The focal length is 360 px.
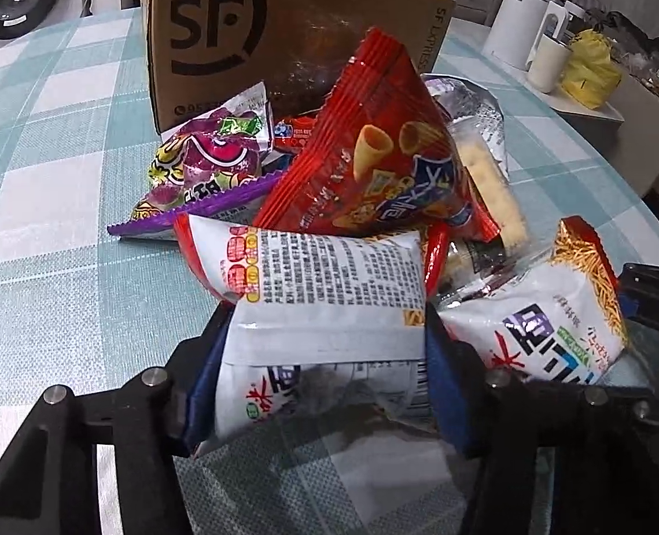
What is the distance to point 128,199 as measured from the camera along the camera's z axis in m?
0.201

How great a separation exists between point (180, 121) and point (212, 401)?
0.699 ft

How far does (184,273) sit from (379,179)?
0.396 ft

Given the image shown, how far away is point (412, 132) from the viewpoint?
0.352 feet

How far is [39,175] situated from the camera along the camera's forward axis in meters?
0.194

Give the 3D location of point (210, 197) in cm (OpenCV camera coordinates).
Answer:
(-5.7, -3.2, 16.0)

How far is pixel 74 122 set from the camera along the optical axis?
9.13 inches

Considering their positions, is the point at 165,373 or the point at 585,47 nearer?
the point at 165,373

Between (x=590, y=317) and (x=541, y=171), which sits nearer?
(x=590, y=317)

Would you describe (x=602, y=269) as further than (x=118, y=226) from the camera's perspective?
No

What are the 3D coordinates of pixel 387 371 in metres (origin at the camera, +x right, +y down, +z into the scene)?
(0.017, 0.030, 0.100)

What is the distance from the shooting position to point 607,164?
1.234ft

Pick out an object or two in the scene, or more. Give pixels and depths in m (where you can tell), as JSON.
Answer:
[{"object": "checked tablecloth", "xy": [17, 212]}, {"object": "red cone-snack bag", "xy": [381, 165], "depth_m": 0.112}, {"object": "open SF cardboard box", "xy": [277, 19], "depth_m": 0.189}, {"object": "purple bag", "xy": [207, 165], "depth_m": 0.162}, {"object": "white kettle", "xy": [514, 26], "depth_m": 0.783}]

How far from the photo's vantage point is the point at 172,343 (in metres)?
0.159

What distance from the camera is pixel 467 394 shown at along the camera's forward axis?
0.075 meters

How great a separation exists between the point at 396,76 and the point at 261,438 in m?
0.151

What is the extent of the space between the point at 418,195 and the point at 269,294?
0.064m

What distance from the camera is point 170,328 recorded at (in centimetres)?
16.3
